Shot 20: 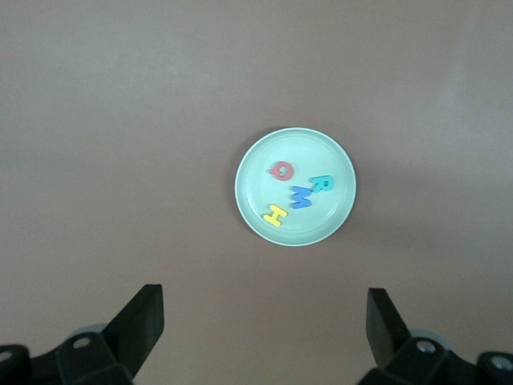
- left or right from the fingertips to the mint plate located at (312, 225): Right.
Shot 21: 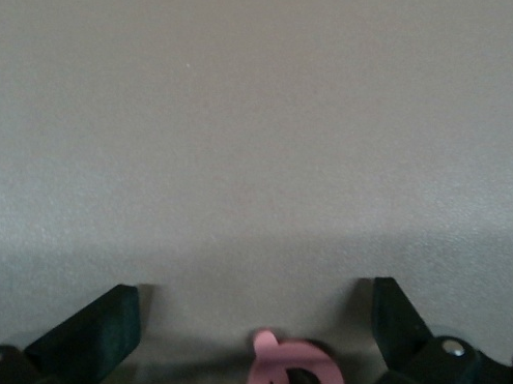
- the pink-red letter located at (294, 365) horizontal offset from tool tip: 1.5 cm right.
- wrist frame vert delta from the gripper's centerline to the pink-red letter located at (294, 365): 0.8 cm down.
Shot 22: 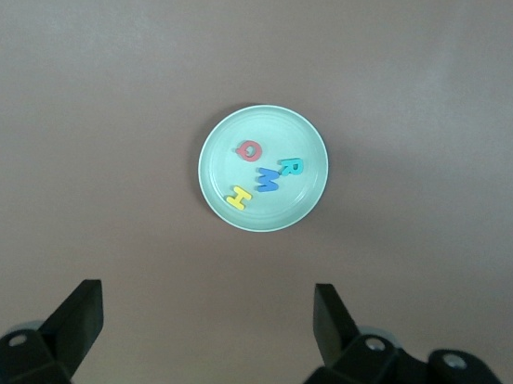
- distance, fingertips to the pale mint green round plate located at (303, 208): 42.9 cm.
